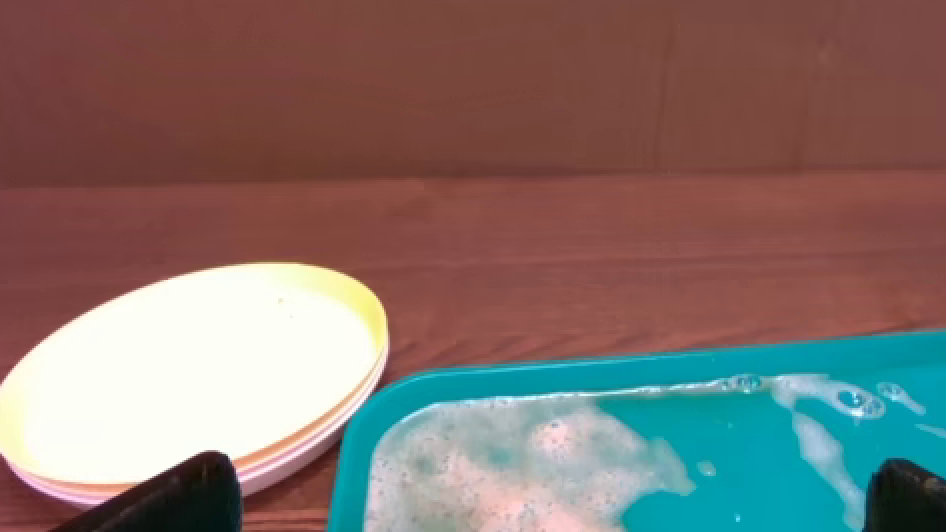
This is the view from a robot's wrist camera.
Question: Moving forward 50 centimeters along where it's aimed, does the hand stay short of the pale yellow plate at <217, 359>?
Answer: no

Question: Right or left: which way to slide the gripper toward the pale yellow plate at <217, 359>?
Answer: left

